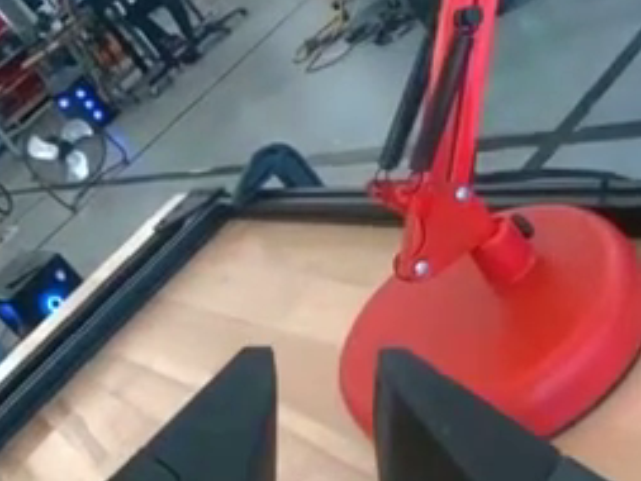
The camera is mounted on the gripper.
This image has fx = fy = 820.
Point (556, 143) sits 2.33 m from the camera.
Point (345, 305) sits 0.52 m from the camera.
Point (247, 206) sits 0.73 m from the camera.
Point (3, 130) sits 4.62 m from the camera.
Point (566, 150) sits 2.28 m from the camera.
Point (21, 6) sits 4.59 m from the camera.
